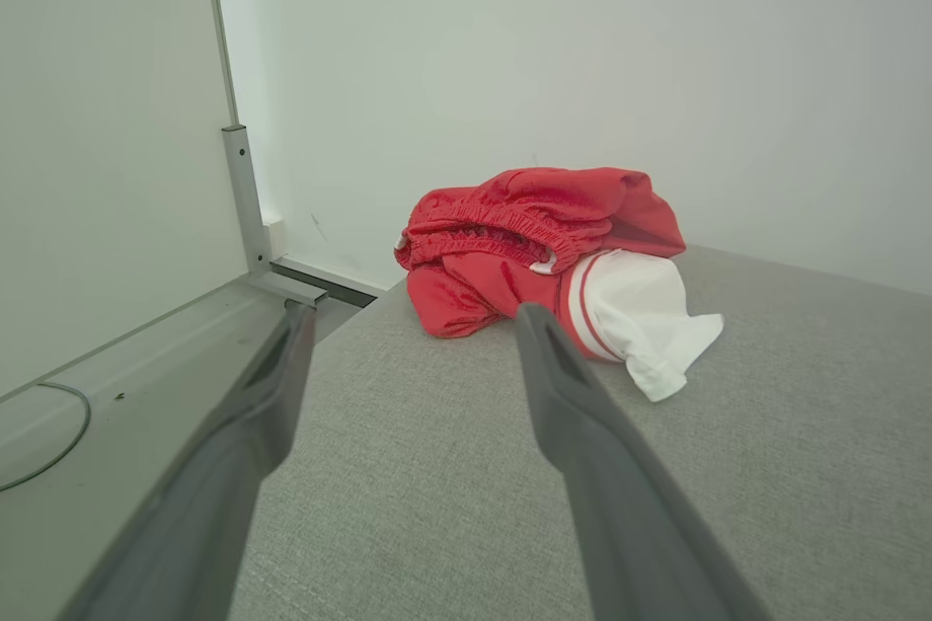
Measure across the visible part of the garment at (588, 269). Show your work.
Actual size ≈ 22.7 cm
Edge pixels: (412, 216), (684, 298)
Size in the image = √((684 − 412)² + (298 − 216)²) = 284 px
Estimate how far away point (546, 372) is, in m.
0.090
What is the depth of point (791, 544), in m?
0.226
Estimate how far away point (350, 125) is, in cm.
86.7
